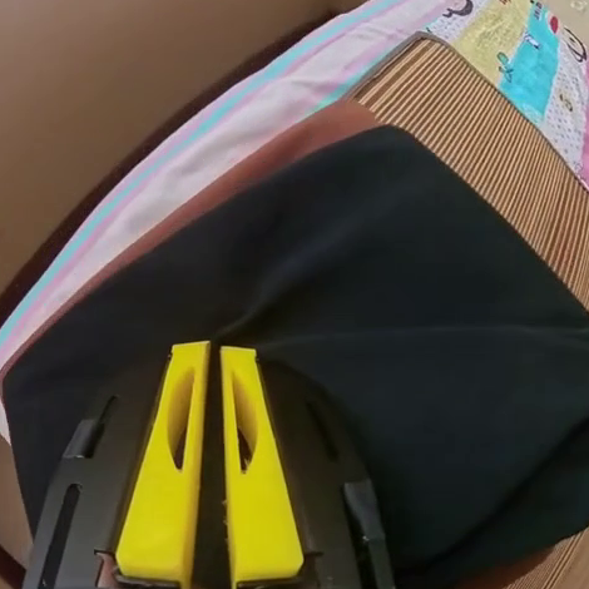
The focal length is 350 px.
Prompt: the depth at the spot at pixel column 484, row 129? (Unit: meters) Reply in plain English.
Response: The distance between the lens and the spot at pixel column 484, row 129 is 0.546 m.

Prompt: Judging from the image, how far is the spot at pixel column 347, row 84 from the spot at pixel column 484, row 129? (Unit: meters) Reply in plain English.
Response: From the spot at pixel column 347, row 84 to the spot at pixel column 484, row 129 it is 0.250 m.

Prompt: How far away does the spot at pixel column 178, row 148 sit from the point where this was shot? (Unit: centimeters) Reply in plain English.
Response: Measured from the camera, the spot at pixel column 178, row 148 is 40.1 cm away.

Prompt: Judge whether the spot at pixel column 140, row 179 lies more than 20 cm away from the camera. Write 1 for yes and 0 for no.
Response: 1

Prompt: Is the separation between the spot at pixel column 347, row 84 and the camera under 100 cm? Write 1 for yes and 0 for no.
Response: 1

